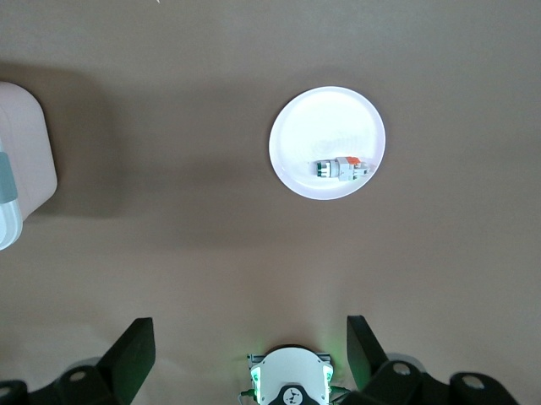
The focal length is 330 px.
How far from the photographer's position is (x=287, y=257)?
0.631 m

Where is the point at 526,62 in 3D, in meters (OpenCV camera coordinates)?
(0.380, -0.211, 0.485)

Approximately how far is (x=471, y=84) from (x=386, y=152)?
0.518 feet

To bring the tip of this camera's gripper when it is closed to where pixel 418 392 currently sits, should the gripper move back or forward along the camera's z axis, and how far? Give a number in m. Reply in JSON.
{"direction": "back", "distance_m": 0.069}

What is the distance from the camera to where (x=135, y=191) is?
57.5 cm

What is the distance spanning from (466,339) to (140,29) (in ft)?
2.857

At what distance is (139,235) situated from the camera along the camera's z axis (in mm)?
612

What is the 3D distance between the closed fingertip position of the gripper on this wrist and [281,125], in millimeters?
400

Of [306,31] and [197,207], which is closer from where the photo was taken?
[306,31]

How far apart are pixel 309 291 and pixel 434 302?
26.4 cm

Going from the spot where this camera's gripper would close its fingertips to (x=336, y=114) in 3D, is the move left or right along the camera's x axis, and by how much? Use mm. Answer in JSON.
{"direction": "right", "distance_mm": 113}

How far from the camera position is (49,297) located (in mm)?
676

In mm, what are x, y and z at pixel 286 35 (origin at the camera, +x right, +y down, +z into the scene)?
(20, -245, 473)

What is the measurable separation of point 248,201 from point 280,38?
0.266 meters

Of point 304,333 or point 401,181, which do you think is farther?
point 304,333

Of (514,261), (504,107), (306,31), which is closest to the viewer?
(306,31)

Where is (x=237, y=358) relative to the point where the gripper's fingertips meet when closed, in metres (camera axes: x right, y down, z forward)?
(-0.068, 0.295, 0.584)

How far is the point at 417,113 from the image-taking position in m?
0.518

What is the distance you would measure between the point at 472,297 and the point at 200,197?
0.585m

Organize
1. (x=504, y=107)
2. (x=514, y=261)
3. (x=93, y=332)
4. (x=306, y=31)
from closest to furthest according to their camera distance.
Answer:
(x=306, y=31), (x=504, y=107), (x=514, y=261), (x=93, y=332)

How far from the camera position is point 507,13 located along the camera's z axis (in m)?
0.459

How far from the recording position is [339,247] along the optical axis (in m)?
0.622

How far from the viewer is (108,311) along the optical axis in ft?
2.269

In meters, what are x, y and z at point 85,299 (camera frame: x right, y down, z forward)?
(-0.389, 0.201, 0.677)

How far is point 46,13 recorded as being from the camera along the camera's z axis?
1.514 feet

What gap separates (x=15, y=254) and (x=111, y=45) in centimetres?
45.1

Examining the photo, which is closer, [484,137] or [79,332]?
[484,137]
